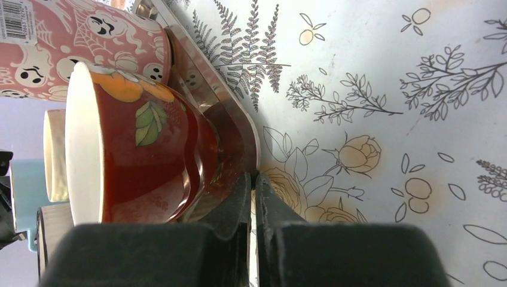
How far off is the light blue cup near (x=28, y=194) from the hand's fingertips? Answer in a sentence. The gap from the gripper tips to the light blue cup near (x=28, y=194) is around 28.8 cm.
